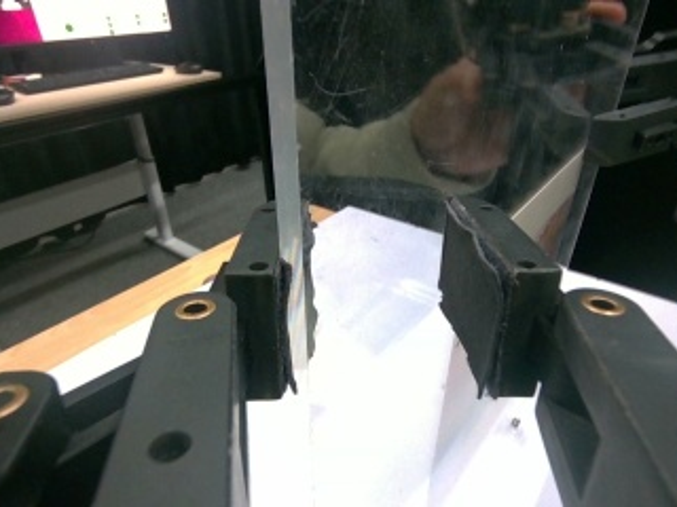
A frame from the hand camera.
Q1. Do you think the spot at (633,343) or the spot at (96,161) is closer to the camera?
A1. spot at (633,343)

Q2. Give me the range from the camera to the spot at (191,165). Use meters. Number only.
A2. 2.64

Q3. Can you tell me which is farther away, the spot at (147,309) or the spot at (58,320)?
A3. spot at (58,320)

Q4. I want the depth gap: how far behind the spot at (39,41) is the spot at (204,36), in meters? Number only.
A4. 0.80

